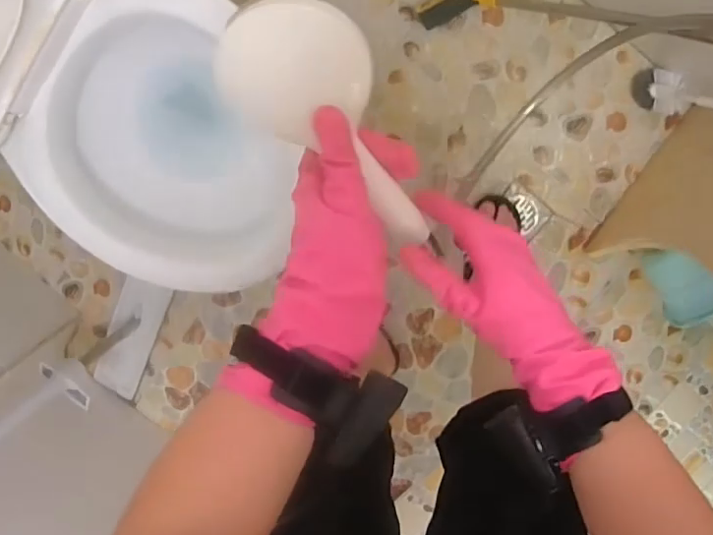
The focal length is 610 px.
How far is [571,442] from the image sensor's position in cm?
39.1

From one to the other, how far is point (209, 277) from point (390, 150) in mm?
378

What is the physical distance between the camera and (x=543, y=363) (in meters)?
0.389

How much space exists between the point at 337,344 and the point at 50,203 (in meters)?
0.537

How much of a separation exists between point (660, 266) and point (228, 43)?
799mm

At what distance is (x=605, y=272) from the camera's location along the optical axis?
1076 mm

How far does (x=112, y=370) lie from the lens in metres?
1.193

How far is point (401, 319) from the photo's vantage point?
1.116 metres

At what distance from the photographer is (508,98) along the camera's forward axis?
1.007 m

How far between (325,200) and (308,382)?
0.368ft

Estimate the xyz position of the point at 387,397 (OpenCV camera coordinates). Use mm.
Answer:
(20, 86, 391)

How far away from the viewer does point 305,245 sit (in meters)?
0.373

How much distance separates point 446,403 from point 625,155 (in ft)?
1.975

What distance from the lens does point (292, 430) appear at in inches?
14.14

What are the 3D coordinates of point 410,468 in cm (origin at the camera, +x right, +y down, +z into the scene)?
(11.2, 42.1, 121.2)

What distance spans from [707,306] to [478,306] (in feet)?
2.074

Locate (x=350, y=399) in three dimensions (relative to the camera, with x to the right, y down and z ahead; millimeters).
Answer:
(-4, 84, 377)

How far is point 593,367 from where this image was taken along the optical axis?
386 mm
